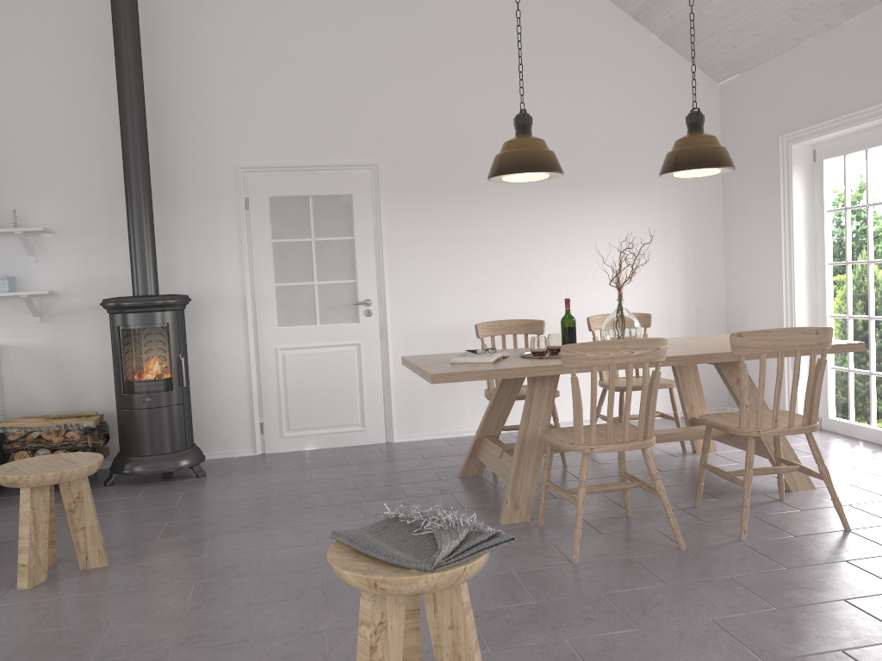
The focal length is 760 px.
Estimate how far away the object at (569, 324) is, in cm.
413.4
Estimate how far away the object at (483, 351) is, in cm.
407.8
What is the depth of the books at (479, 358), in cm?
408.2
